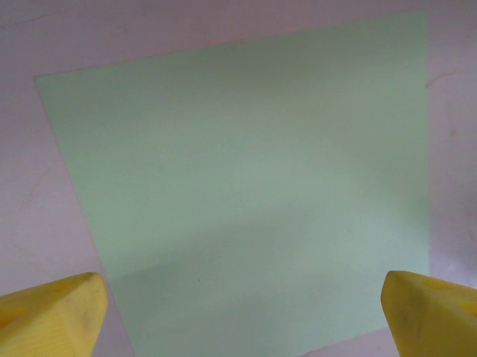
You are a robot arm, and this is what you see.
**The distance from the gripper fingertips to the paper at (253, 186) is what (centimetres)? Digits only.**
7.4

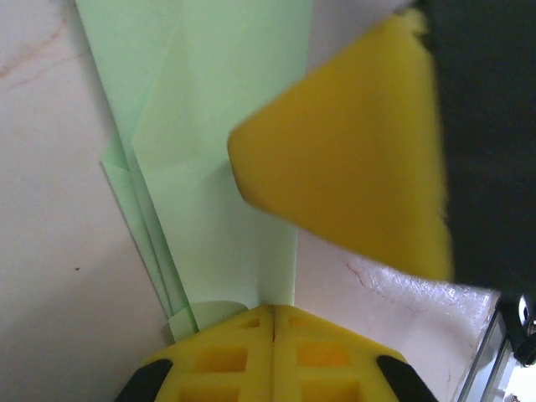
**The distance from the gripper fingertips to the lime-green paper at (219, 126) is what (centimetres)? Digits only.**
5.6

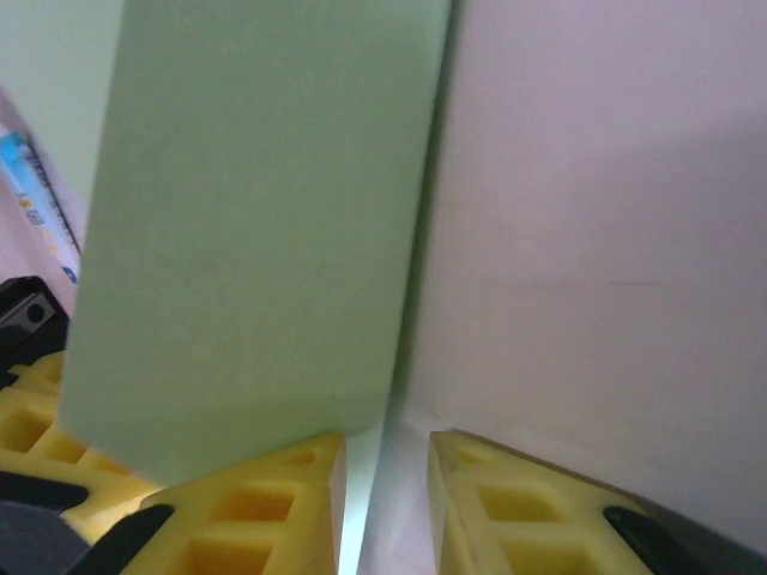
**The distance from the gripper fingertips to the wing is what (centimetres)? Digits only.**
5.1

